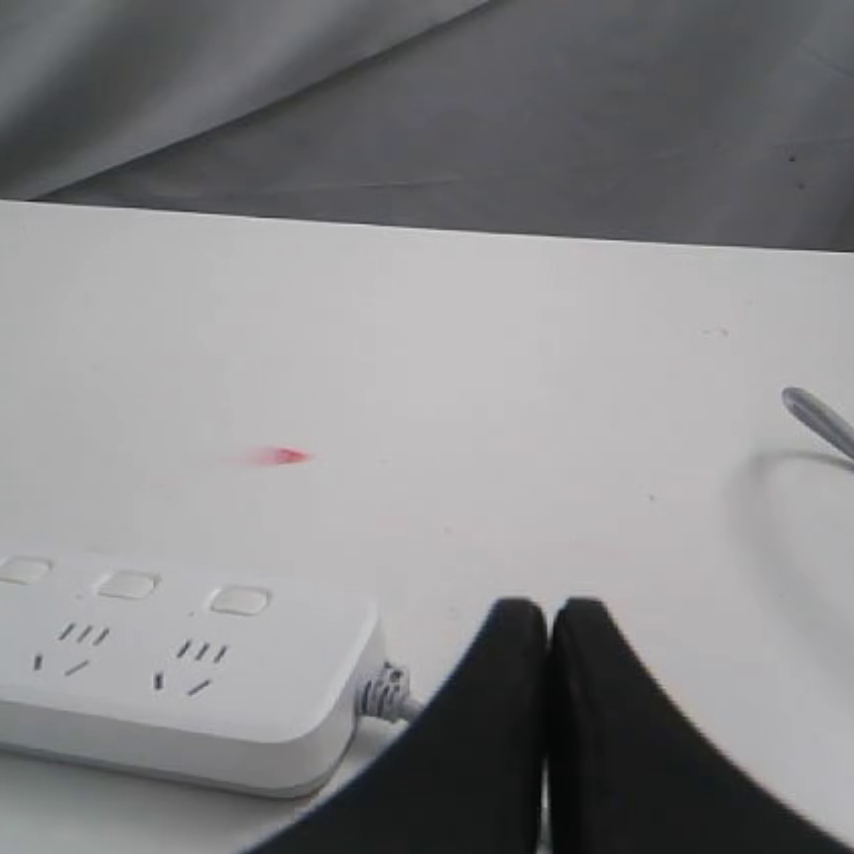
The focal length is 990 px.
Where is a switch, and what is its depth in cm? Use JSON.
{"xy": [235, 600], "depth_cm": 34.8}
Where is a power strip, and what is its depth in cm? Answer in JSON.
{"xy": [140, 667], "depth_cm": 32.0}
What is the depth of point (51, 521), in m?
0.431
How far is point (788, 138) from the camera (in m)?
1.172
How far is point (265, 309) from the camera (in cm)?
60.4
